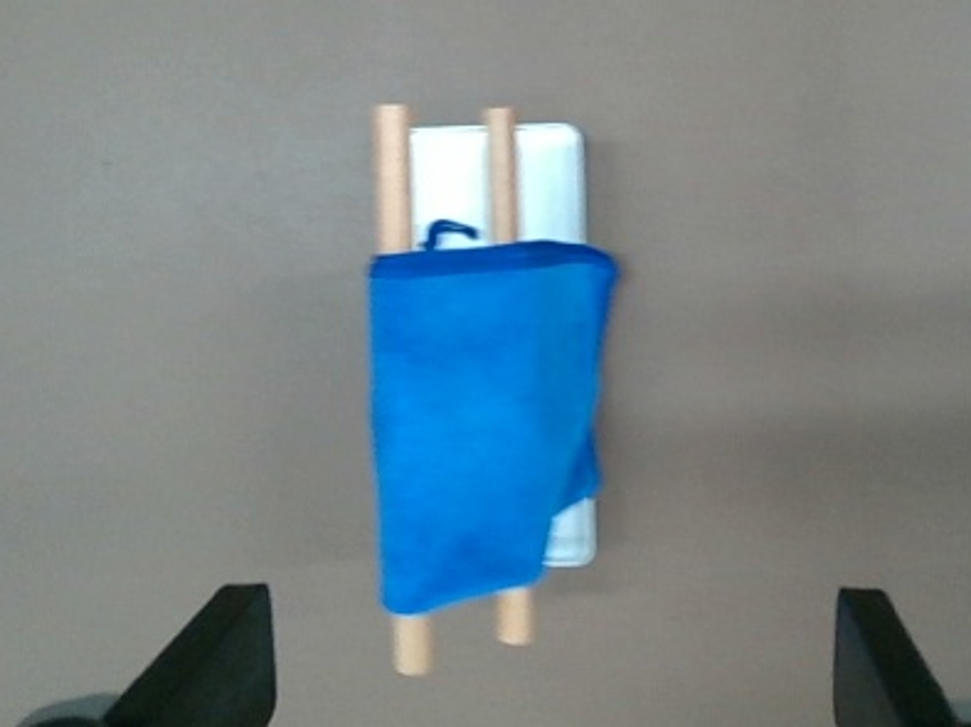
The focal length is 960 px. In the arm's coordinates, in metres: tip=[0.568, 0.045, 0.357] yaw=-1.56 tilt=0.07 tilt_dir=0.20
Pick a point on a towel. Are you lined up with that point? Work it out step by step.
Towel: at (489, 336)
Going straight down, the gripper lands at: (606, 384)
Error right in the image: about -0.047 m
Error up in the image: about 0.036 m
Image right, in the arm's axes = (cos(yaw), sin(yaw)) = (cos(-1.56), sin(-1.56)) = (0.011, -1.000)
Image up, in the arm's axes = (-sin(yaw), cos(yaw)) = (1.000, 0.011)
Move = error right * image right + error up * image up = -0.047 * (0.011, -1.000) + 0.036 * (1.000, 0.011) = (0.035, 0.047) m
Goal = tip + move = (0.568, 0.045) + (0.035, 0.047) = (0.603, 0.092) m
Length of the move = sqrt(0.035^2 + 0.047^2) = 0.059 m
Lined up (within 0.02 m)? 0.059 >= 0.02, so no
